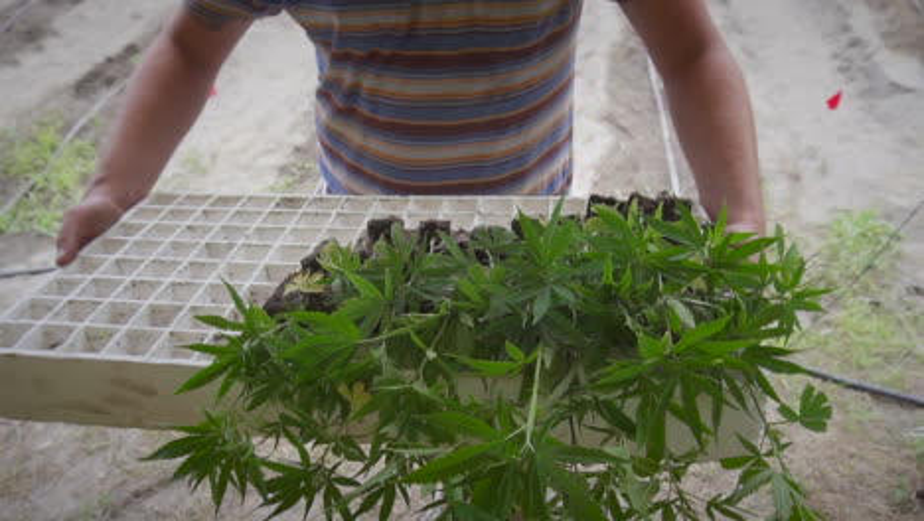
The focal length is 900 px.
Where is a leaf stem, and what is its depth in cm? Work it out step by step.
Location: (534, 403)
Edge pixels: (528, 448), (539, 346)
Apparent size = √((539 − 528)² + (448 − 346)²) = 103 px
Physical size ≈ 8.5 cm
Depth = focal length × physical size / apparent size = 900 × 8.5 / 103 = 74.3 cm
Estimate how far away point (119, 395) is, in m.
1.094
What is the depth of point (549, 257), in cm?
86.7
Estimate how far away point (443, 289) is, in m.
0.919
